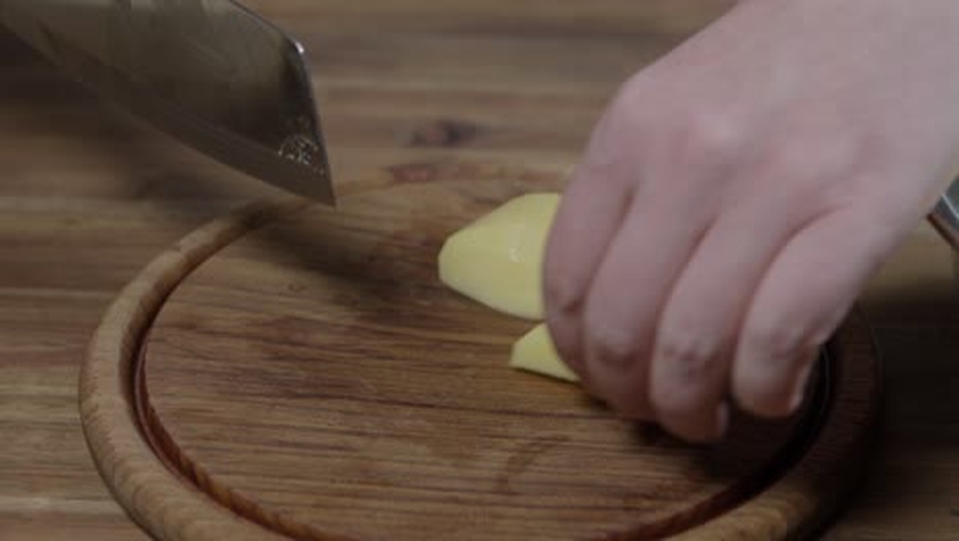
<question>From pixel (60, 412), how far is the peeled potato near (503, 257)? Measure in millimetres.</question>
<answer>about 153 mm</answer>
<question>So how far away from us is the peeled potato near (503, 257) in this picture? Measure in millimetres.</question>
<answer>about 740 mm</answer>
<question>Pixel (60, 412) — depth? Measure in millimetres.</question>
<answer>about 703 mm</answer>
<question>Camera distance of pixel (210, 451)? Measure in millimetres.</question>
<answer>about 655 mm</answer>
